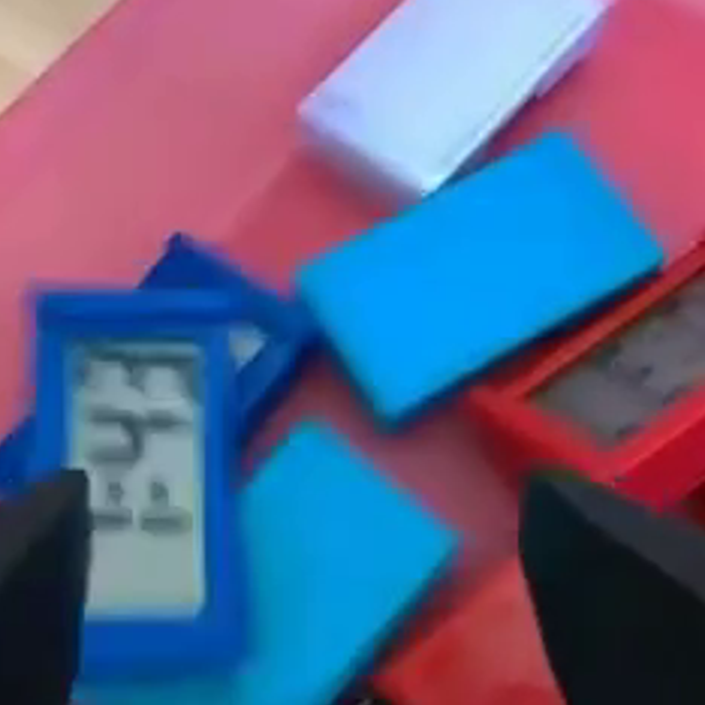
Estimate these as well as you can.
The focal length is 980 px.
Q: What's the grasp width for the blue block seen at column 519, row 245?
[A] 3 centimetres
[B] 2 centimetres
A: A
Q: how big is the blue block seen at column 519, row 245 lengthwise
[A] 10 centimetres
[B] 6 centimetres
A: B
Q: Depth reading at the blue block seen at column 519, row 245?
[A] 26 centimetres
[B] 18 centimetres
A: B
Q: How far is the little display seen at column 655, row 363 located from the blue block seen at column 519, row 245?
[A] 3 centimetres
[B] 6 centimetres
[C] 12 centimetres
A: A
